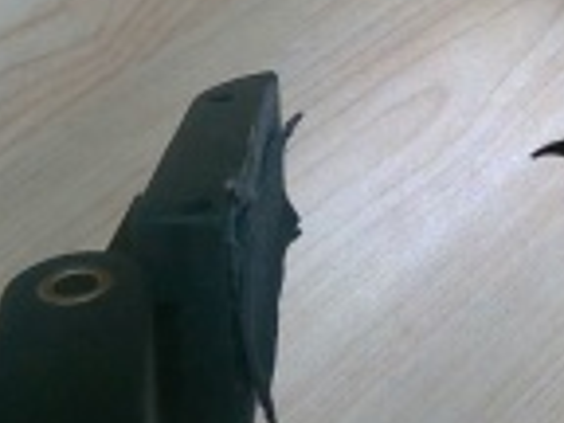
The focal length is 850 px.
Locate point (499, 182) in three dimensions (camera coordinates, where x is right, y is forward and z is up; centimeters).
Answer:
(5.4, 20.6, 0.7)

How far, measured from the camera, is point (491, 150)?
8.07 inches

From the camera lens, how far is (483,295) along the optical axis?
206 mm

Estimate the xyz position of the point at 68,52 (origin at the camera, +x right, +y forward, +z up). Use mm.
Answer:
(-44, 181, 33)

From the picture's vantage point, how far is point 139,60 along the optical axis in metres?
0.185

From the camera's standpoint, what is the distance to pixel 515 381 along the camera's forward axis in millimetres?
208

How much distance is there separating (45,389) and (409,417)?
5.83 inches

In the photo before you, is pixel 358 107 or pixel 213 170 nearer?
pixel 213 170

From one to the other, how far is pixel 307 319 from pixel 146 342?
0.127 m

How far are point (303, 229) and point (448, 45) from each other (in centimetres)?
5.7

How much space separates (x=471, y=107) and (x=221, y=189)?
0.435 ft

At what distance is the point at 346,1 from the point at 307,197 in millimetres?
47

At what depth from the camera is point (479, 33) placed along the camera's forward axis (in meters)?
0.203

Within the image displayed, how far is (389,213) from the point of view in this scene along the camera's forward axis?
0.199 meters

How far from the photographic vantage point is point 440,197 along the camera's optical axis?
0.202m

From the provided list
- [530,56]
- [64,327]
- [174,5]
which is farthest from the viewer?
[530,56]

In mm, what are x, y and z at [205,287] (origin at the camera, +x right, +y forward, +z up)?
(-7, 82, -7)

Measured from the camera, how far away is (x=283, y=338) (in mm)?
194

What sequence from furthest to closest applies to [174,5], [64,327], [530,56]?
[530,56] > [174,5] > [64,327]

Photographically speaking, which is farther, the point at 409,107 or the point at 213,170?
the point at 409,107

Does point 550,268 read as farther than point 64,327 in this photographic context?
Yes

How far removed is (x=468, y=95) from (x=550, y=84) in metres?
0.024

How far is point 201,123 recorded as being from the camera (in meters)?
0.099
